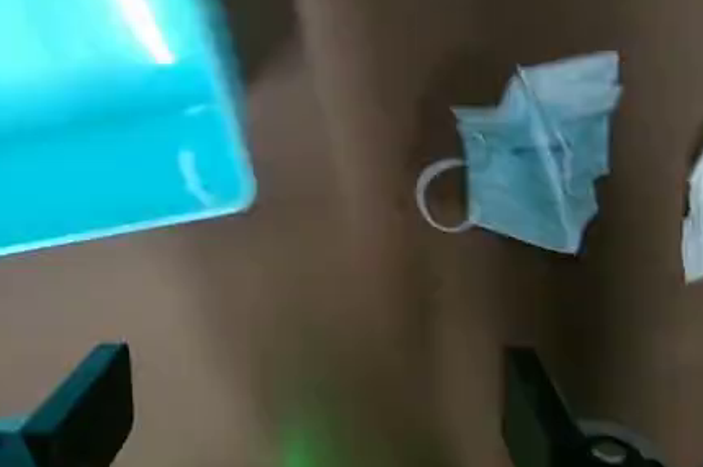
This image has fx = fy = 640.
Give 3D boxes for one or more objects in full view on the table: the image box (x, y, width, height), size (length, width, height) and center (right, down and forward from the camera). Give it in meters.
- white blue plastic package: [415, 52, 206, 201]; [0.133, 0.108, 0.058]; [0.110, -0.040, 0.393] m

